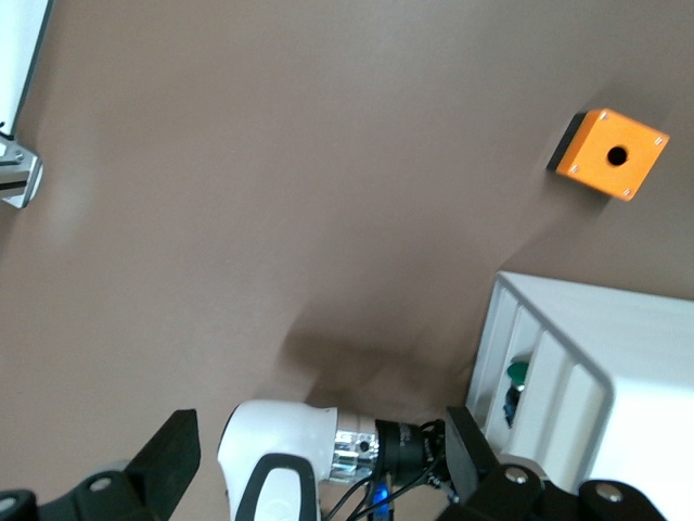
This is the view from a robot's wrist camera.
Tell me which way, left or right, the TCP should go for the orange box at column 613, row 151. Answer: right
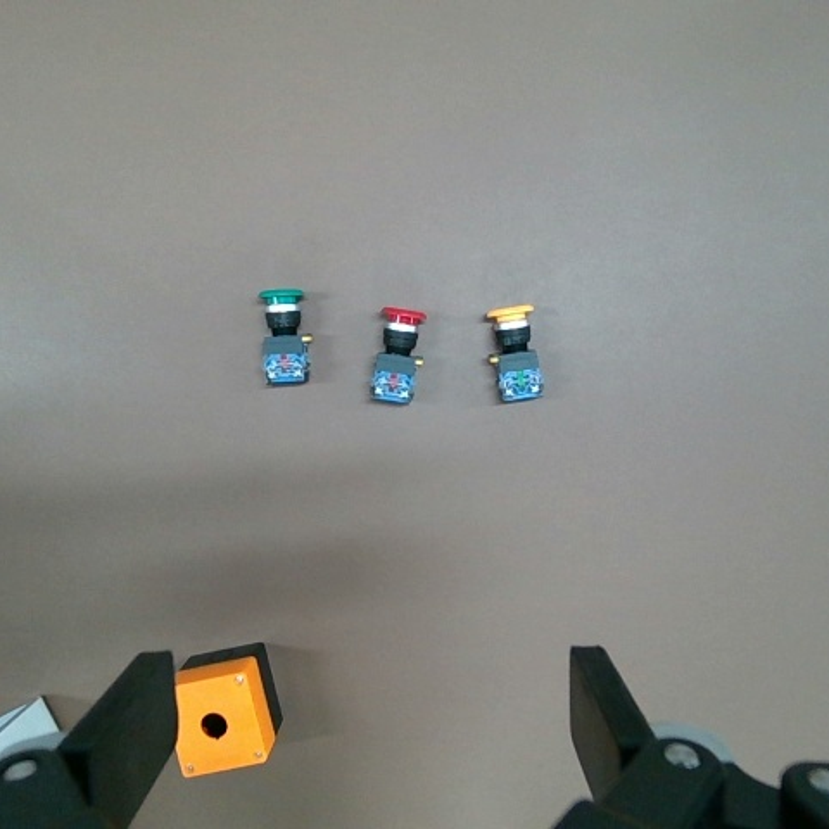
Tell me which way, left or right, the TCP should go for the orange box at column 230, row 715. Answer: left
